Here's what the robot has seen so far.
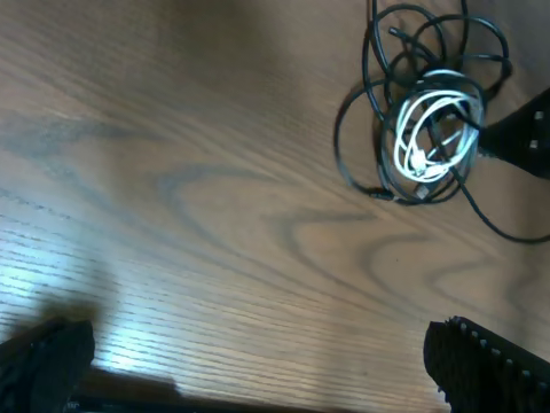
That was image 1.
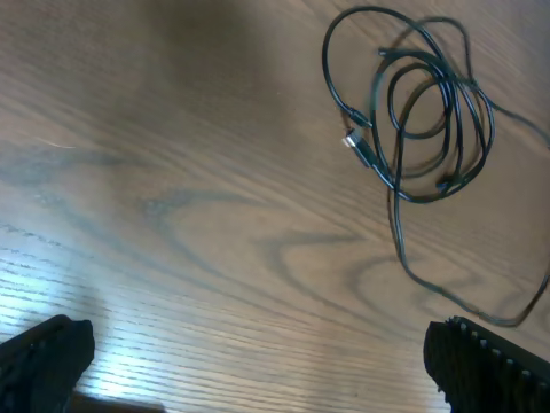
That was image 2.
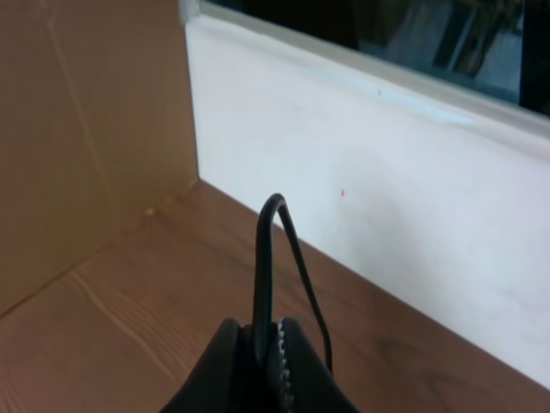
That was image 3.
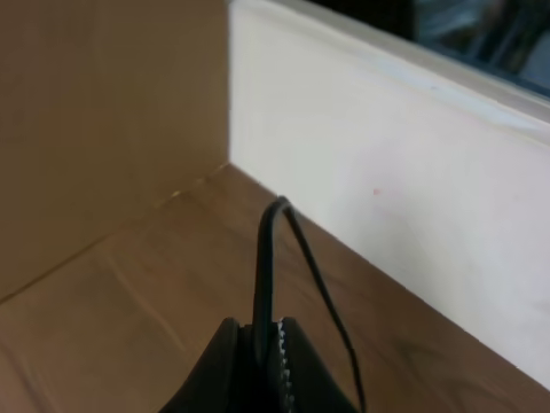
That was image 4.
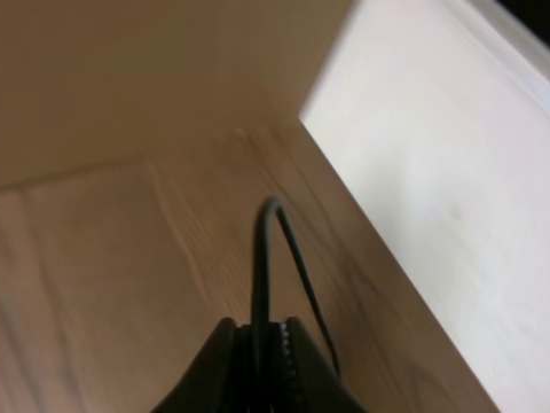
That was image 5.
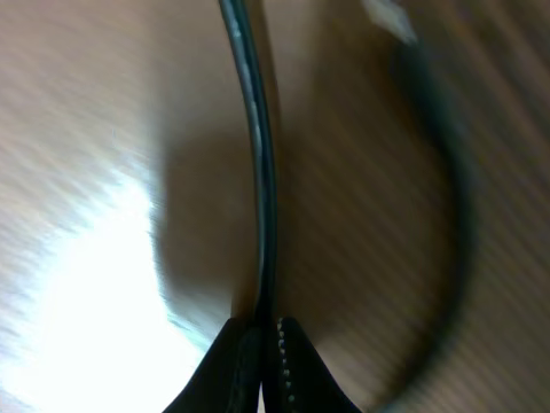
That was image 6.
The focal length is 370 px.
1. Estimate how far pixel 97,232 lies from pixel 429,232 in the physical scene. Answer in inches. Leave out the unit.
3.1
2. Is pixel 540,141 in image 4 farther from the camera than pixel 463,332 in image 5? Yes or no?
no
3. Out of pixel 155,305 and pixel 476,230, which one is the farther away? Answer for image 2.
pixel 476,230
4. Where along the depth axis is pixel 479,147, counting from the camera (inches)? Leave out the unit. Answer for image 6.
3.4
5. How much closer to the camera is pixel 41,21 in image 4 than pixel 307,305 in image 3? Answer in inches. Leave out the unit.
9.7
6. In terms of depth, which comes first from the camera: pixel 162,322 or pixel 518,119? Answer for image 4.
pixel 518,119
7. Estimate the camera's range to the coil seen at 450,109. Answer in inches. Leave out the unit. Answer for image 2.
16.9
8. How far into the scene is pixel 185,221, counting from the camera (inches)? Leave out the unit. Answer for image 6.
3.5
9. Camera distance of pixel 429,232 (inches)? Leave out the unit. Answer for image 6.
3.6
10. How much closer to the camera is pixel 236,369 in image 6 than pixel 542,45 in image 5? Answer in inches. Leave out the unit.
15.4
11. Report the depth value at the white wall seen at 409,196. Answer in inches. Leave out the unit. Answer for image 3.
22.2
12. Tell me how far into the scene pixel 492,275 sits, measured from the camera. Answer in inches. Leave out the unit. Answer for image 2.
18.6
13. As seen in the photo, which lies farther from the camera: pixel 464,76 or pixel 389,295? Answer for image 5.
pixel 389,295
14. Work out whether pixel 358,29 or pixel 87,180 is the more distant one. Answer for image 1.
pixel 358,29
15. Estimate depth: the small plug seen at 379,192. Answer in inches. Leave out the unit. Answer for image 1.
14.8
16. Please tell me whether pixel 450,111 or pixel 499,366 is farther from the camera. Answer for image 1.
pixel 450,111
